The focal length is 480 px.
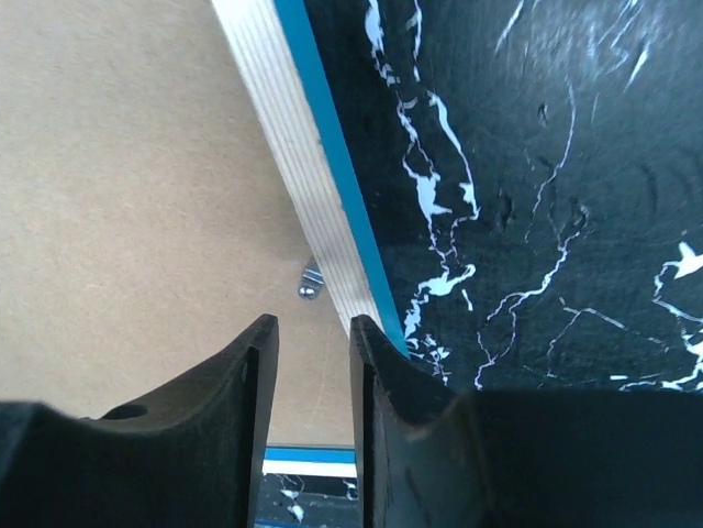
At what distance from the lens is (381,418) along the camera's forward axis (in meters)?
0.086

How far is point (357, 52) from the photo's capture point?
0.127 meters

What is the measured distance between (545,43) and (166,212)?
13.2 cm

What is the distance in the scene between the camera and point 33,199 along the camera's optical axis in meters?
0.177

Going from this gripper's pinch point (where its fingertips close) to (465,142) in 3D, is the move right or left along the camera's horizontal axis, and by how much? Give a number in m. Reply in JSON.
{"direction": "right", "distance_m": 0.046}

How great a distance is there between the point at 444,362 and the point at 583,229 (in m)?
0.083

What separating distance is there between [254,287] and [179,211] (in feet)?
0.138

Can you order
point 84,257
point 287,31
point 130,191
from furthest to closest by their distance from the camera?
point 84,257, point 130,191, point 287,31

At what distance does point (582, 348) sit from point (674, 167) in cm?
8.0

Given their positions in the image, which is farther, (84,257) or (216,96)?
(84,257)

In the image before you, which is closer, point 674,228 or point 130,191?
point 674,228

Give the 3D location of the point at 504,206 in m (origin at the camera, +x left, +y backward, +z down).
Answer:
(-0.048, -0.152, -0.018)

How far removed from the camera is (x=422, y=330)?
0.643ft

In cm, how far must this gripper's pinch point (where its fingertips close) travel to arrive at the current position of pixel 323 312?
4.5

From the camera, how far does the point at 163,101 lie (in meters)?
0.143

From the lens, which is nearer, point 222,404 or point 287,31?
point 222,404

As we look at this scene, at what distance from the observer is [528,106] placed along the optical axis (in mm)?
130

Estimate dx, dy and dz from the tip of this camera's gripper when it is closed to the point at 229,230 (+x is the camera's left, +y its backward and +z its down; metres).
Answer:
(0.032, -0.024, -0.031)

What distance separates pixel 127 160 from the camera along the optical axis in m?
0.159

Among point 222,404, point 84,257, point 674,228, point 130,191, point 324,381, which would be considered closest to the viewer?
point 222,404

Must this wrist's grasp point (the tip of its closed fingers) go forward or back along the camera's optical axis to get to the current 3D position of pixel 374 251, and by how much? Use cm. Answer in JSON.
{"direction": "forward", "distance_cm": 2.0}

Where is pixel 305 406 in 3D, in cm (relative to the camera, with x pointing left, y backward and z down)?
(2.3, -24.0, 7.2)

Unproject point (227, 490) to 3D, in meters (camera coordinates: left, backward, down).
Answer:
(0.024, -0.092, 0.044)

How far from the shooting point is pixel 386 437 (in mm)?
81

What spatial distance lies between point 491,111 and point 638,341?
4.35 inches

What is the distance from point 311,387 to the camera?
0.229 metres

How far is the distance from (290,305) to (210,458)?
0.115 metres
